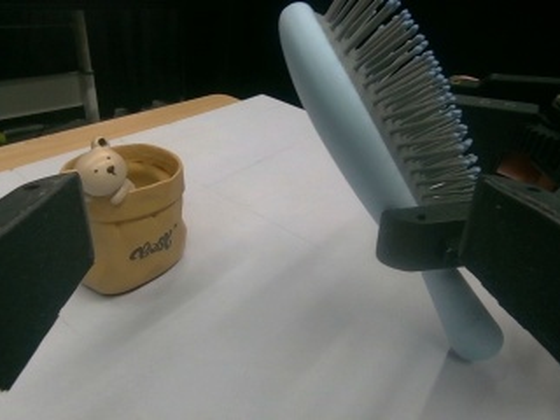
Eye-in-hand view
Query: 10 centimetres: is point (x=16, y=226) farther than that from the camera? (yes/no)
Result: No.
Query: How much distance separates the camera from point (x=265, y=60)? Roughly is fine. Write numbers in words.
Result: One hundred fifty-one centimetres.
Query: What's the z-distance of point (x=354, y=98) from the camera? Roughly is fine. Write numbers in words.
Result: Eleven centimetres.
